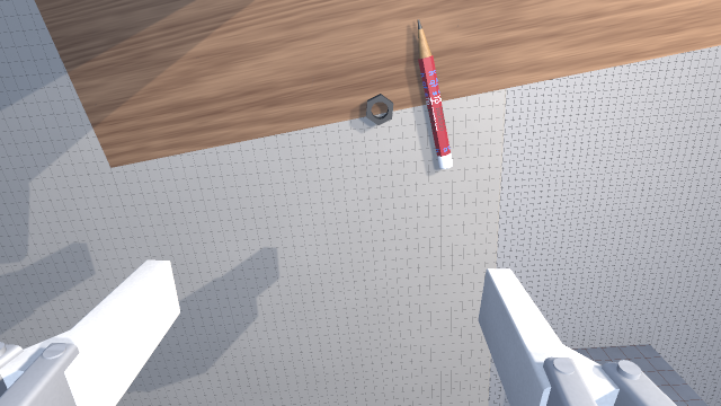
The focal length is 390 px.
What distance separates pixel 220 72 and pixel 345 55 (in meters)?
0.093

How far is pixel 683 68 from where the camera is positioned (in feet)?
3.367

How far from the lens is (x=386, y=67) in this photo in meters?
0.289

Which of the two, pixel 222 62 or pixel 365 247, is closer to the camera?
pixel 222 62

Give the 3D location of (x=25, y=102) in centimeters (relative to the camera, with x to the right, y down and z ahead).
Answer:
(-25.5, -7.7, 30.0)

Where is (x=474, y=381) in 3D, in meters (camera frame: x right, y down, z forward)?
(0.117, 0.183, 0.404)

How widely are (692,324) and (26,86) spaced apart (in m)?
1.792

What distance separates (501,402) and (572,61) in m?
1.505

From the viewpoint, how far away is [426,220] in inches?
13.22

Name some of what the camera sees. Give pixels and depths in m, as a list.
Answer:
- pencil (434, 102): 0.288 m
- nut (383, 117): 0.295 m

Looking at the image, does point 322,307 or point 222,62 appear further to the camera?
point 322,307

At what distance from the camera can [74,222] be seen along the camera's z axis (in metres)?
0.338

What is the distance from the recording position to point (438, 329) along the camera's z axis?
1.245 feet

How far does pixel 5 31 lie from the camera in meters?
0.281

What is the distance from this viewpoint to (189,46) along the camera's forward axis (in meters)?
0.284

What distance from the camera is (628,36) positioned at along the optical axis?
28.1cm

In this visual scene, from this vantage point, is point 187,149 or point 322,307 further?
point 322,307

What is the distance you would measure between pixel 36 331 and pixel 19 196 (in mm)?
142
